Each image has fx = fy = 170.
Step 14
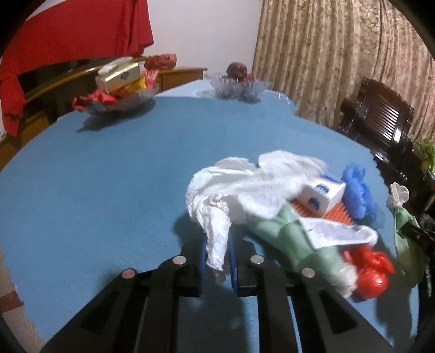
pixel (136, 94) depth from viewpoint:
35.3 cm.
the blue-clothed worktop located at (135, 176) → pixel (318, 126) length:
49.9 cm.
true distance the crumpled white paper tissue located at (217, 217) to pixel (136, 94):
39.6 cm.
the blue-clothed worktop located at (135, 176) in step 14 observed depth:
22.5 cm.
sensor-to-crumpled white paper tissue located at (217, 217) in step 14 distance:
11.6 cm.
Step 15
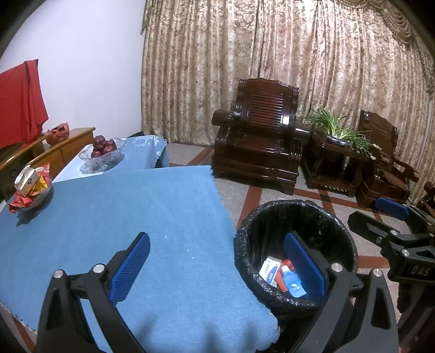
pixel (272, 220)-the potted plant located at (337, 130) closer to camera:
Pixel (272, 220).
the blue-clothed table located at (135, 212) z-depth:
44.5 cm.
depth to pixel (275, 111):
164.8 cm.
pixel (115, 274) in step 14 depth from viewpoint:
11.8 cm.
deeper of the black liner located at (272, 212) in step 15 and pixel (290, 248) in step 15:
The black liner located at (272, 212) in step 15.
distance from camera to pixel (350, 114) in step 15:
143.6 cm.
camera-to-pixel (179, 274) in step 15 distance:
29.8 cm.
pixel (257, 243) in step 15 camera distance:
44.8 cm.
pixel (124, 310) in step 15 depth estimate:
20.3 cm.
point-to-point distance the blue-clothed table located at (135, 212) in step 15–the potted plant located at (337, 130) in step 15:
176.7 cm.
